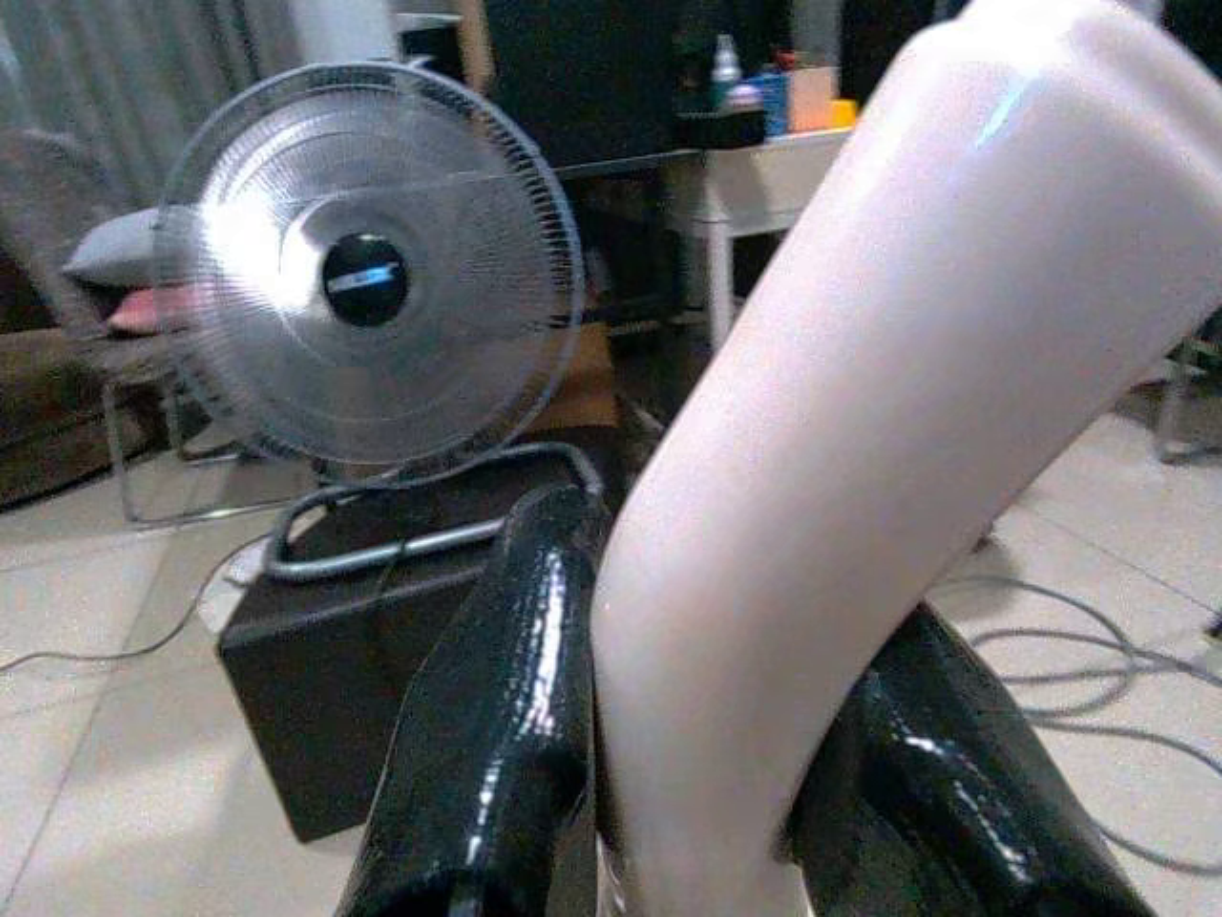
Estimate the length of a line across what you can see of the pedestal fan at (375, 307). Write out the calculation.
True span: about 49.9 cm
Endpoints: (320, 68), (432, 549)
Apparent span = sqrt((432 - 320)^2 + (549 - 68)^2) = 494 px
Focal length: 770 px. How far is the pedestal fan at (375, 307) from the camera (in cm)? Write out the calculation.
Distance from the camera = focal length * true span / apparent span = 770 * 49.9 / 494 = 77.8 cm
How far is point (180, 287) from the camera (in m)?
0.757
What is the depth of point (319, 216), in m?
0.763
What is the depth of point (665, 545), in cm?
6.2
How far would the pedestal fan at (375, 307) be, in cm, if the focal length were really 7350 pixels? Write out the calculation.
Distance from the camera = focal length * true span / apparent span = 7350 * 49.9 / 494 = 742.4 cm
